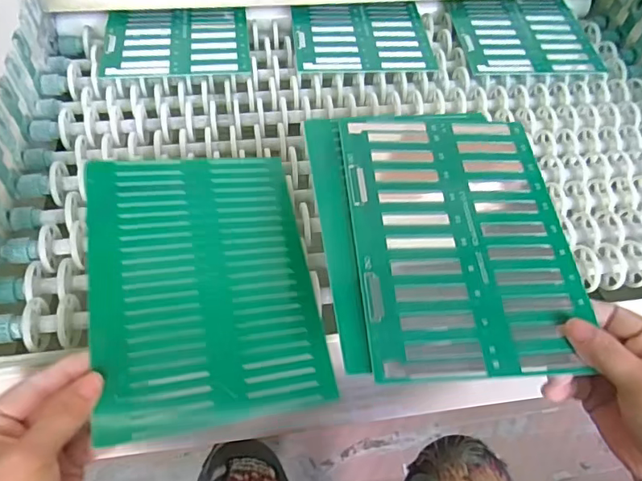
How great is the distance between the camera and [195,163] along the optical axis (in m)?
0.407

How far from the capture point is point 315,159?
38.5 centimetres

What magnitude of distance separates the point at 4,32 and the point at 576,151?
571mm

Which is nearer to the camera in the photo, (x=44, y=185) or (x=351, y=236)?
(x=351, y=236)

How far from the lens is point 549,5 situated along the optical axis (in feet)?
2.056

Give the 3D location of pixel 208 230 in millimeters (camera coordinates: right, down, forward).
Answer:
(-87, -8, 383)

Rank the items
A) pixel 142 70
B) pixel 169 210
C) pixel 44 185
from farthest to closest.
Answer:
pixel 142 70 > pixel 44 185 > pixel 169 210

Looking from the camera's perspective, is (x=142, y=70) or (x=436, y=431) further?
(x=436, y=431)

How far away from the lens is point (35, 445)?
267mm

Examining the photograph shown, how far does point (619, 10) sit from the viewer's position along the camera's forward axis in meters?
0.636

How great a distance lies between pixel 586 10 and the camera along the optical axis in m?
0.670

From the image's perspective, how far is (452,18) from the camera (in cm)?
61.3

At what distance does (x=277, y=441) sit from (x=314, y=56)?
0.945 meters

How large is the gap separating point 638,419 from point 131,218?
1.180 ft

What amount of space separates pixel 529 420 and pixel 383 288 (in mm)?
1096

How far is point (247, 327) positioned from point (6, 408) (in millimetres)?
151

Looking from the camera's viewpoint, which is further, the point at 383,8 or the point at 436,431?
the point at 436,431

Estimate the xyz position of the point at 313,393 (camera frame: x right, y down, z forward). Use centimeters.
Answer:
(-0.5, 10.5, 34.6)

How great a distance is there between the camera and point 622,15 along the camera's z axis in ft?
2.082

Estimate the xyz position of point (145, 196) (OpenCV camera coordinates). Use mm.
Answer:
(-135, -34, 383)

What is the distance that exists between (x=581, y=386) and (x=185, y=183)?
1.078 ft

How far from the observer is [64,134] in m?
0.480

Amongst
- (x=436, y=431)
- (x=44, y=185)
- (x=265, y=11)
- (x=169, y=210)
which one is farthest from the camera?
(x=436, y=431)
